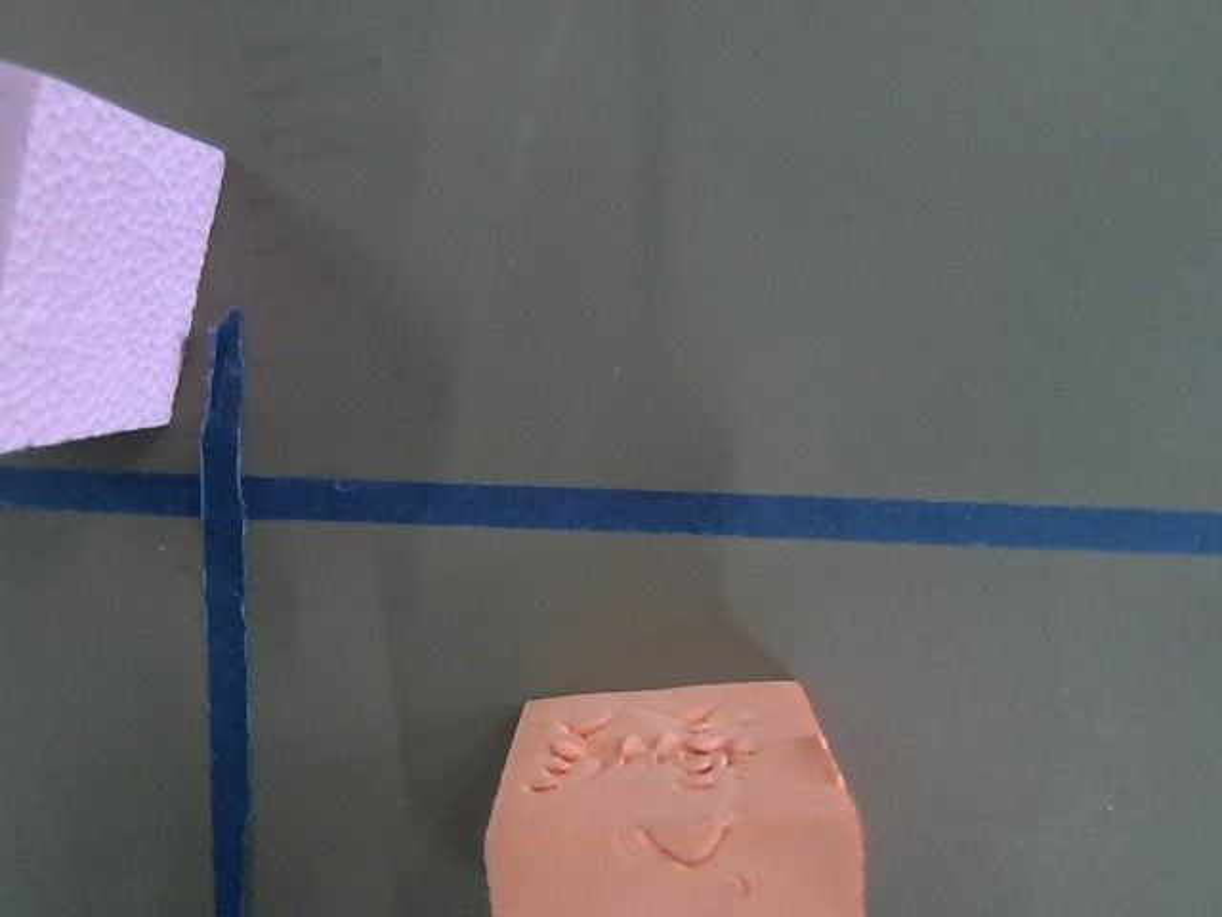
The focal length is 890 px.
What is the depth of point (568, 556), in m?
0.20
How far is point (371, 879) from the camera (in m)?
0.21
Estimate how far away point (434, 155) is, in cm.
18.6
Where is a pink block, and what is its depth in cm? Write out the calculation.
Position in the image: (107, 195)
Edge pixels: (111, 106), (111, 430)
Size in the image = 430 - 106 = 324 px
True size ≈ 6.0 cm
Distance from the camera = focal length * true size / size in the image = 890 * 6.0 / 324 = 16.5 cm
